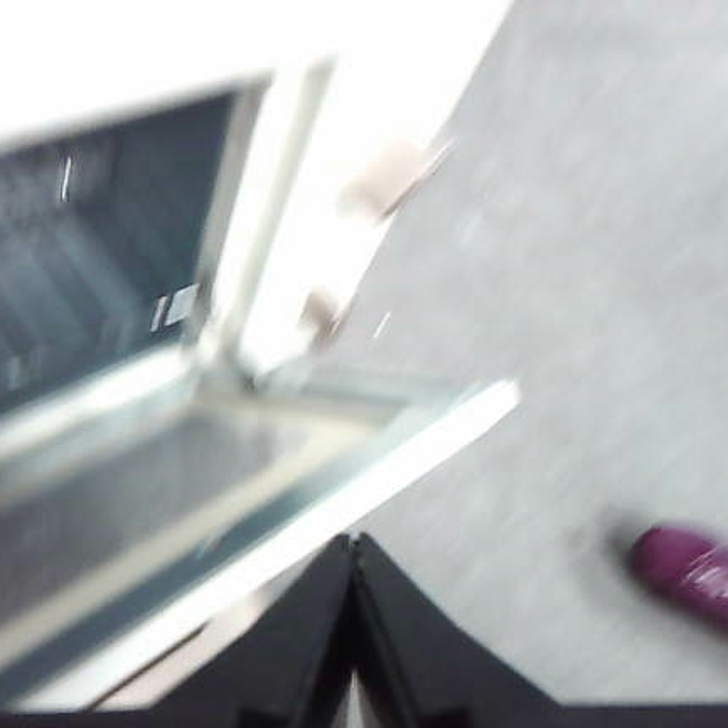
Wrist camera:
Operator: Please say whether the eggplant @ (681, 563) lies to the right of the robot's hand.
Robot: yes
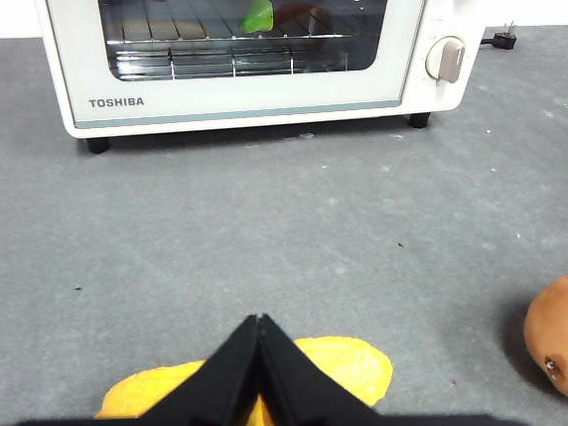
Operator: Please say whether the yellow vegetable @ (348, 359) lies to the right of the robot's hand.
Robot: yes
